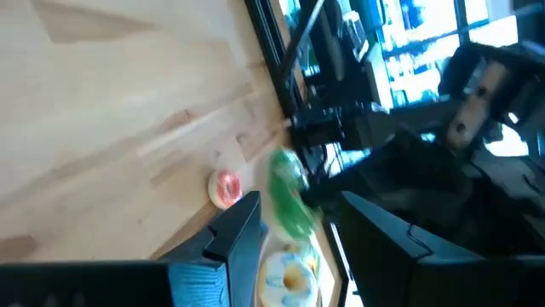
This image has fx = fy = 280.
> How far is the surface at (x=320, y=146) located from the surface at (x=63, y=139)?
47.4 centimeters
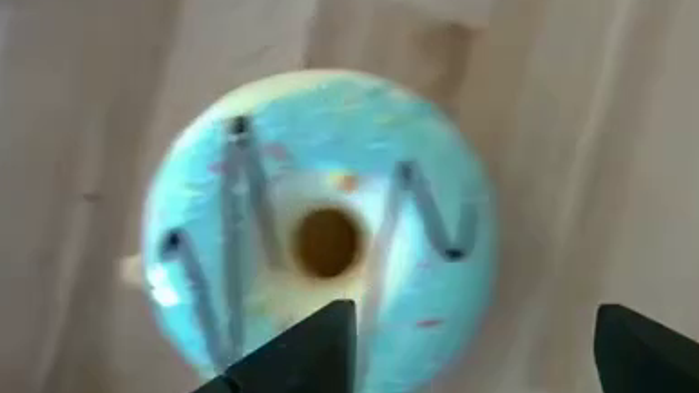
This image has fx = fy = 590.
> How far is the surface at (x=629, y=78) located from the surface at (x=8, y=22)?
17.0 centimeters
